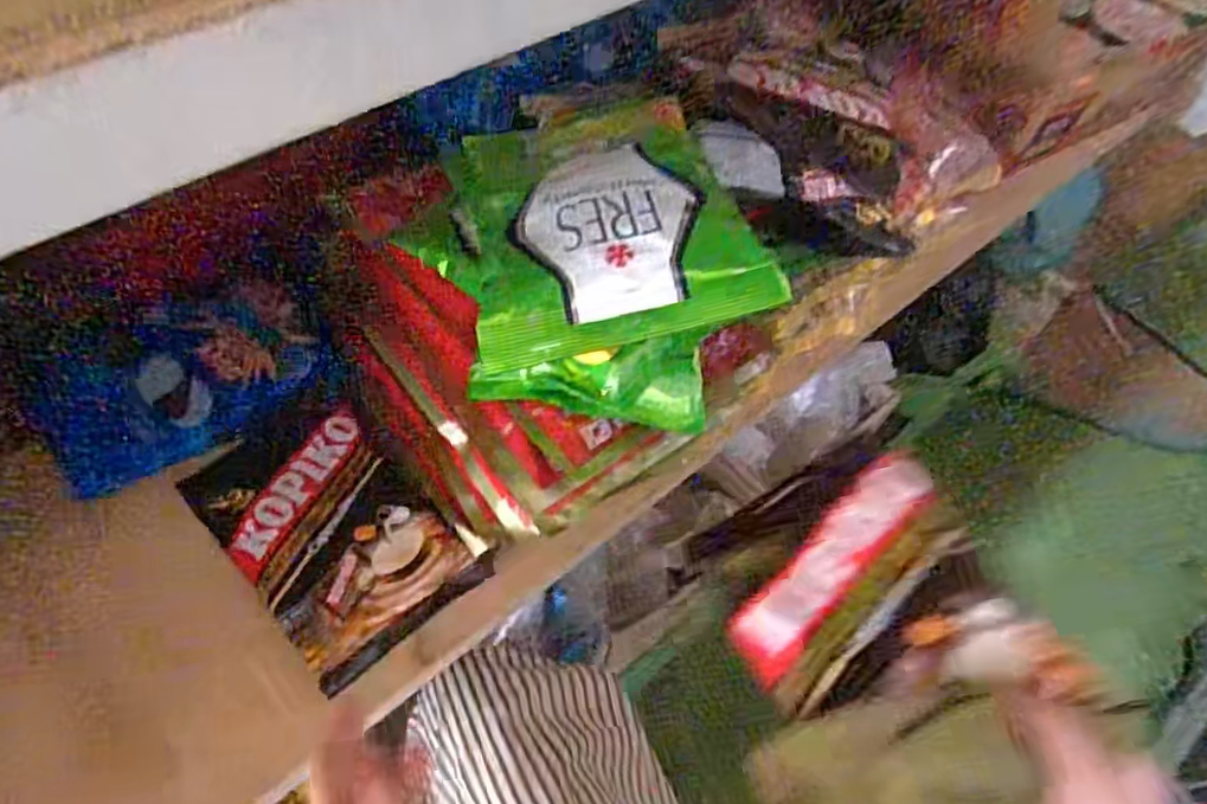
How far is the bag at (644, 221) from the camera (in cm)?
37.3
